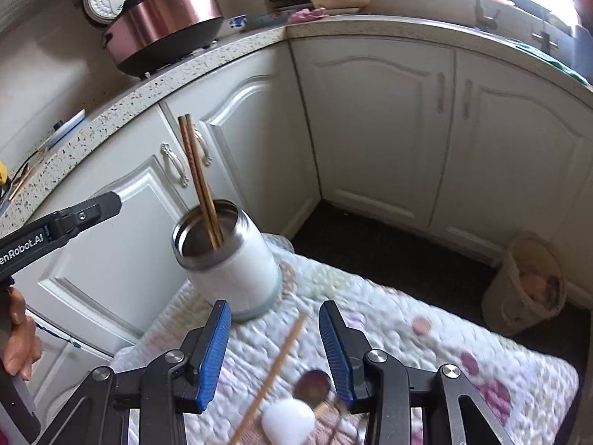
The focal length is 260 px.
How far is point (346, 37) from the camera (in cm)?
46.7
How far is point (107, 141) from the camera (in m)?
0.335
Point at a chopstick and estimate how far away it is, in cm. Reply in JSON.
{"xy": [273, 376], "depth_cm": 26.0}
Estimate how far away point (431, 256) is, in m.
0.808
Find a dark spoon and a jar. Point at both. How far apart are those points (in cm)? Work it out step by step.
Dark spoon: pixel (312, 384), depth ≈ 23.4 cm
Jar: pixel (236, 264), depth ≈ 24.6 cm
Gap across the image ≈ 14.7 cm
Depth gap = 24.6 - 23.4 = 1.2 cm
Straight-line distance = √(gap across the image² + depth gap²) = √(14.7² + 1.2²) = 14.7 cm
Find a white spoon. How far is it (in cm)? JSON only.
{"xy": [289, 417], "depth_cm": 21.8}
